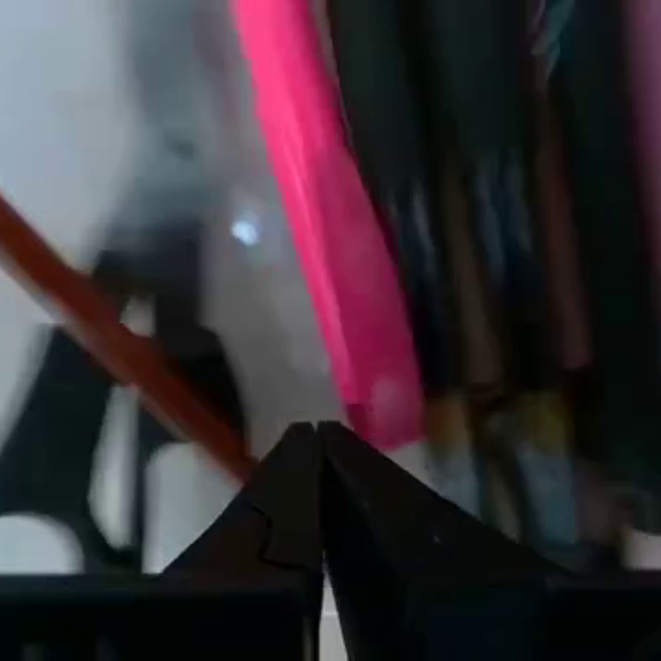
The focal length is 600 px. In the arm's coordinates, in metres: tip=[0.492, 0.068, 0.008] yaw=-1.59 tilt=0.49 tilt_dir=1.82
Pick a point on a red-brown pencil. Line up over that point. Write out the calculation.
Red-brown pencil: at (213, 426)
Spot straight below the gripper: (335, 406)
Offset right in the image ≈ -0.025 m
Offset up in the image ≈ -0.010 m
Image right, in the arm's axes = (cos(yaw), sin(yaw)) = (cos(-1.59), sin(-1.59)) = (-0.019, -1.000)
Image up, in the arm's axes = (-sin(yaw), cos(yaw)) = (1.000, -0.019)
Move = offset right × image right + offset up × image up = -0.025 × (-0.019, -1.000) + (-0.010) × (1.000, -0.019) = (-0.010, 0.025) m
Target = tip + move = (0.492, 0.068) + (-0.010, 0.025) = (0.482, 0.093) m
Distance to move = √((-0.010)² + 0.025²) = 0.027 m
Lined up to begin with (within 0.02 m)? 0.027 ≥ 0.02, so no
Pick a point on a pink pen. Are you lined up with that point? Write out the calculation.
Pink pen: at (327, 219)
Spot straight below the gripper: (335, 406)
Offset right in the image ≈ -0.001 m
Offset up in the image ≈ 0.040 m
Image right, in the arm's axes = (cos(yaw), sin(yaw)) = (cos(-1.59), sin(-1.59)) = (-0.019, -1.000)
Image up, in the arm's axes = (-sin(yaw), cos(yaw)) = (1.000, -0.019)
Move = offset right × image right + offset up × image up = -0.001 × (-0.019, -1.000) + 0.040 × (1.000, -0.019) = (0.040, 0.000) m
Target = tip + move = (0.492, 0.068) + (0.040, 0.000) = (0.532, 0.068) m
Distance to move = √(0.040² + 0.000²) = 0.040 m
Lined up (within 0.02 m)? 0.040 ≥ 0.02, so no
